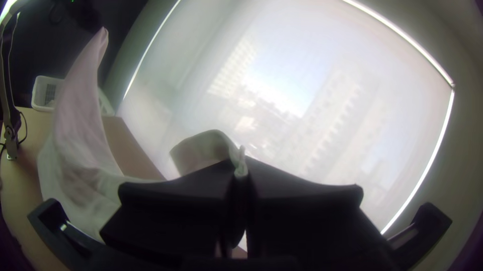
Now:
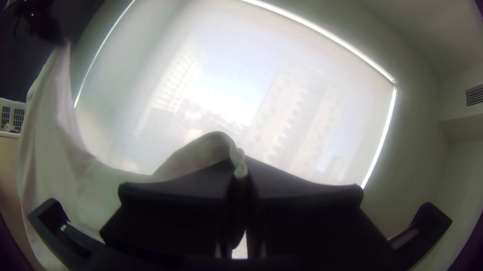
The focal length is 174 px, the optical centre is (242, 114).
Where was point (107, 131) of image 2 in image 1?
[165, 111]
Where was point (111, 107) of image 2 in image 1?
[171, 87]
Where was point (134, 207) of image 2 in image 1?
on the gripper
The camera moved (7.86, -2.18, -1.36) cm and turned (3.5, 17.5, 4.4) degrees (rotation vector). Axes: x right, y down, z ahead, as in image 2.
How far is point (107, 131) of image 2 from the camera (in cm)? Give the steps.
Match in image 1: (165, 111)
Lens distortion: too large to triangulate
Depth ≈ 82.8 cm
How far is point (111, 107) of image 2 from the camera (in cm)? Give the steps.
Match in image 1: (171, 87)
Lens distortion: too large to triangulate
Depth ≈ 84.3 cm
